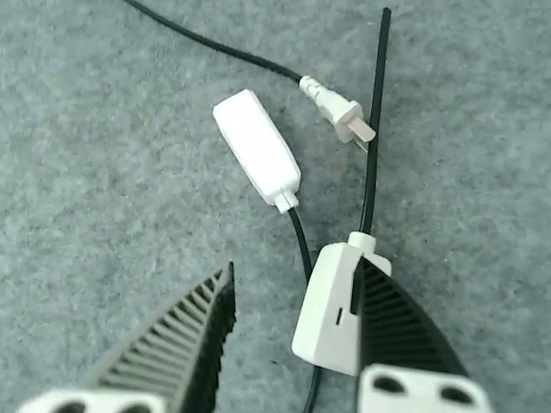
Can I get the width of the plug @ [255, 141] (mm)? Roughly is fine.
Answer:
21 mm
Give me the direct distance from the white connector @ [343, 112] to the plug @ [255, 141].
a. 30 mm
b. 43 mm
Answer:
b
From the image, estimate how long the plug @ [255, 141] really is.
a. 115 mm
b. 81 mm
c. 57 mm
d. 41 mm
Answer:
c
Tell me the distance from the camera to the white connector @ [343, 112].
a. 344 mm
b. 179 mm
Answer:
b
